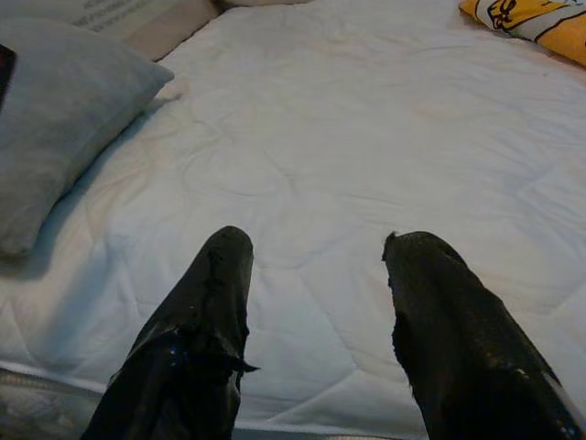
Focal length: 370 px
(1) Would you say the spot at pixel <7, 293> sits under 80 centimetres away from the camera? Yes or no?
Solution: yes
(2) What depth does the camera see the spot at pixel <563, 98> at? Give it in centimetres.
Solution: 49.6
(3) Need the camera-distance difference: the spot at pixel <357, 60> minus the spot at pixel <565, 140>. Give it in centimetres.
Solution: 29.3
(4) Quick one: depth of the spot at pixel <38, 71>? Give it in centimetres.
Solution: 45.0
